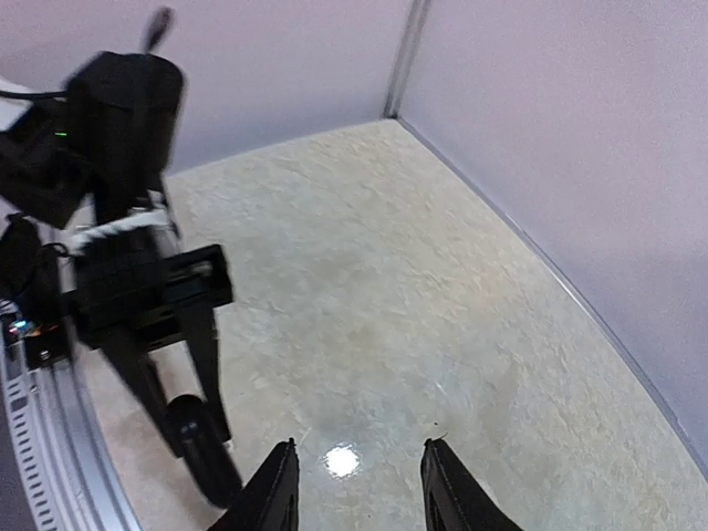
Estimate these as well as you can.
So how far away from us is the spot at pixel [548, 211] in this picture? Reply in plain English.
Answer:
About 605 mm from the camera.
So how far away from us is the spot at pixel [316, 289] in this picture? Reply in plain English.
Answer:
About 502 mm from the camera.
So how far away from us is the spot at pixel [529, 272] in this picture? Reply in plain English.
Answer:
About 594 mm from the camera.
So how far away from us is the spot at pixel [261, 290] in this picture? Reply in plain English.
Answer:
About 485 mm from the camera.
